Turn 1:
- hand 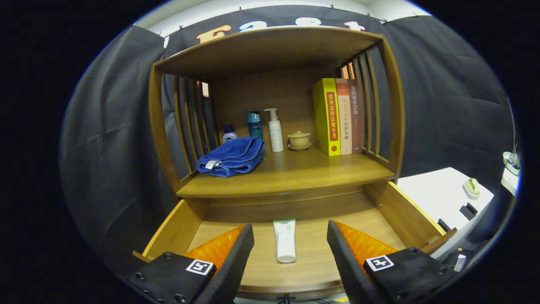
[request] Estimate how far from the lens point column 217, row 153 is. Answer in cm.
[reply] 47.2
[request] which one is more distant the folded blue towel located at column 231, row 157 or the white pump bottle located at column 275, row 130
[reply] white pump bottle
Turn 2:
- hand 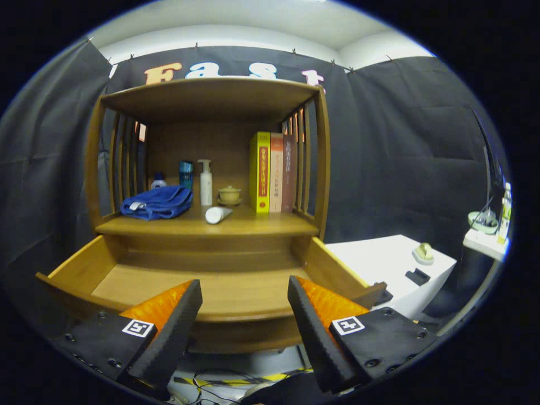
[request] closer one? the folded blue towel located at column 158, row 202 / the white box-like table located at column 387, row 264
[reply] folded blue towel
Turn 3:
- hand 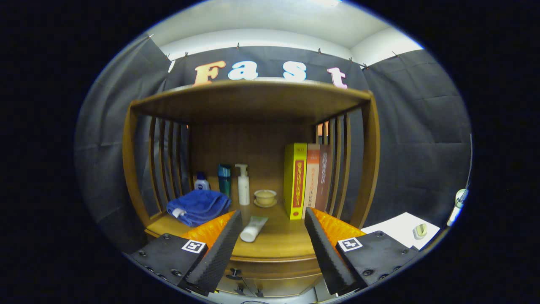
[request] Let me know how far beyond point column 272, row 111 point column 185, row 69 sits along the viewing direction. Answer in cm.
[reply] 40.5
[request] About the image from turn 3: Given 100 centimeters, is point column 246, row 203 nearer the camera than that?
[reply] yes
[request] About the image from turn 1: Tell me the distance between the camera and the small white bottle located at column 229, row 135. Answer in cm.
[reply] 61.7
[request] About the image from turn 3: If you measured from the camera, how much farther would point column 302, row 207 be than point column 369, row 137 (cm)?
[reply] 18.3
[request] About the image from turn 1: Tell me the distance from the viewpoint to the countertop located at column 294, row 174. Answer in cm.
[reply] 39.4
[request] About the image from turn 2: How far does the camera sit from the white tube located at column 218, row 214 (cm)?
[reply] 41.3
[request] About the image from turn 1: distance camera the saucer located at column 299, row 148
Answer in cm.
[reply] 57.9
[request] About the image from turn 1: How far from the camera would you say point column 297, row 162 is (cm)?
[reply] 47.6
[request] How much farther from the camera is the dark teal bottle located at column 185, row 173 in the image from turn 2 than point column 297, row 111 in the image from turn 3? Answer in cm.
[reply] 24.2
